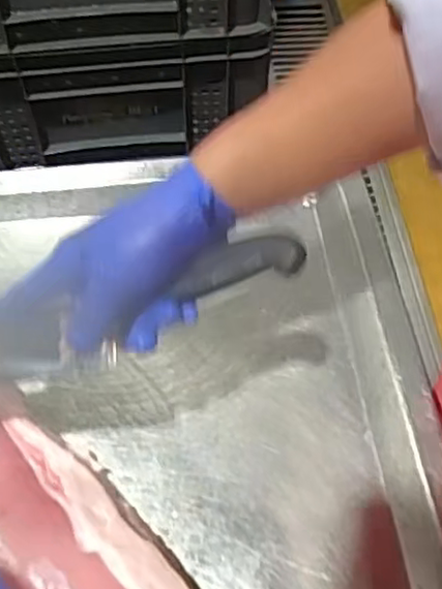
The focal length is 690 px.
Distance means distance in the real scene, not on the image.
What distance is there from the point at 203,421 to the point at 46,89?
62.7cm

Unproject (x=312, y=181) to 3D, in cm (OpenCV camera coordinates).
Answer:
(5.5, -6.9, 41.5)

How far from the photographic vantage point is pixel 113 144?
110.4 centimetres

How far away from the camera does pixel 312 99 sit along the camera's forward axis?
1.259 ft

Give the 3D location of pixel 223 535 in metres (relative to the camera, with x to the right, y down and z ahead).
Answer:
(0.002, 0.173, 0.515)

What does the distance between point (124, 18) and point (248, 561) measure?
27.98 inches

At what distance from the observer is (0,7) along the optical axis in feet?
2.847

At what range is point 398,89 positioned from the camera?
15.52 inches

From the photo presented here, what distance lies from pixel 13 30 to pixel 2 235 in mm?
395

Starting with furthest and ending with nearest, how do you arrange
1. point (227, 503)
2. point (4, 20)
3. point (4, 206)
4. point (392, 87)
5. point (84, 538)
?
point (4, 20) > point (4, 206) > point (227, 503) > point (84, 538) > point (392, 87)

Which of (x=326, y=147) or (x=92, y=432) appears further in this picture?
(x=92, y=432)

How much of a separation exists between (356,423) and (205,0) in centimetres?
62.3

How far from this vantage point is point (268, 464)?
1.777 feet

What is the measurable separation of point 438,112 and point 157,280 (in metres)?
0.185

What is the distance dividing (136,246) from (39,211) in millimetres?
281

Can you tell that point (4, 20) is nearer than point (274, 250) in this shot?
No

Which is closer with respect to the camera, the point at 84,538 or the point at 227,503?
the point at 84,538

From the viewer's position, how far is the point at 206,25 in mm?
937

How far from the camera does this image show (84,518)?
18.16 inches

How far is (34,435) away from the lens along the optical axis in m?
0.497

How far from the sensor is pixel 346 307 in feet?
1.947

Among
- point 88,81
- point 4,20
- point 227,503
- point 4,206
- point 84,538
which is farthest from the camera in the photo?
point 88,81

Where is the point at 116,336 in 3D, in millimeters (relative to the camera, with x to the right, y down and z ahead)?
(-63, 25, 424)
